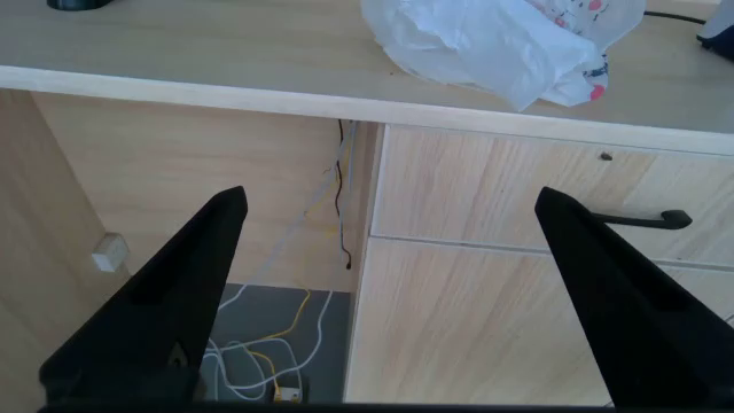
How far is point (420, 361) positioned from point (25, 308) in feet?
3.051

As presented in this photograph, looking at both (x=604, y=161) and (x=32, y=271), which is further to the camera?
(x=32, y=271)

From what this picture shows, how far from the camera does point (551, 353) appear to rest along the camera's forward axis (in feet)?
1.765

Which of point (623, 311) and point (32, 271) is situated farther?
point (32, 271)

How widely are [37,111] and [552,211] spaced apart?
1093 millimetres

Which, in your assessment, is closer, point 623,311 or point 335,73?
point 623,311

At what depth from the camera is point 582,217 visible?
112mm

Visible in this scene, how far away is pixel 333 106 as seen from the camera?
0.909 ft

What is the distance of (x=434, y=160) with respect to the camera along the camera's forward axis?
12.44 inches

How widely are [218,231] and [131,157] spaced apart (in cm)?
99.6

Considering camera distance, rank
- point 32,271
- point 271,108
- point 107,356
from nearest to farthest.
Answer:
point 107,356
point 271,108
point 32,271

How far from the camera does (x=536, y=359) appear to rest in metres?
0.551

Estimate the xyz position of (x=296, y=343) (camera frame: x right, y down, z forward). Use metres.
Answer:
(-0.214, 0.399, 1.138)

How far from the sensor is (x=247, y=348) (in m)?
1.121

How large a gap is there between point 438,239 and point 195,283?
1.032ft

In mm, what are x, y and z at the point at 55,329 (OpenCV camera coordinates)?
(-806, 308, 972)

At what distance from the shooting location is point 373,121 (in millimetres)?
285

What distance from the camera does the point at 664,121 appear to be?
29.5 centimetres

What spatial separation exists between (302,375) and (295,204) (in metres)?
0.492

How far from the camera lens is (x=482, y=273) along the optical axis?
415 mm

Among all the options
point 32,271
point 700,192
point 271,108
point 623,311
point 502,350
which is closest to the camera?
point 623,311

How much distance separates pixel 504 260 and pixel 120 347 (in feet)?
1.259

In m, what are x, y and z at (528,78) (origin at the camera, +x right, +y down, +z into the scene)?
(0.098, -0.081, 0.232)
